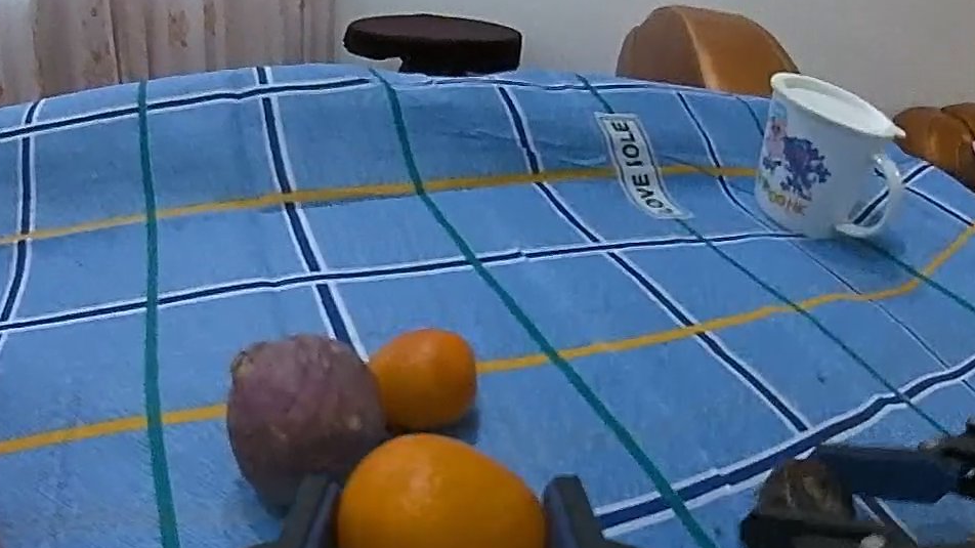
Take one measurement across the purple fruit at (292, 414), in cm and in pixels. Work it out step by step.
Actual size ~ 4.5 cm
Edge pixels: (231, 447), (372, 372)
Apparent size = sqrt((372 - 231)**2 + (447 - 372)**2) = 160 px
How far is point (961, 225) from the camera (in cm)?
34.6
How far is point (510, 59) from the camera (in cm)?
196.4
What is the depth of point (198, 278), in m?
0.278
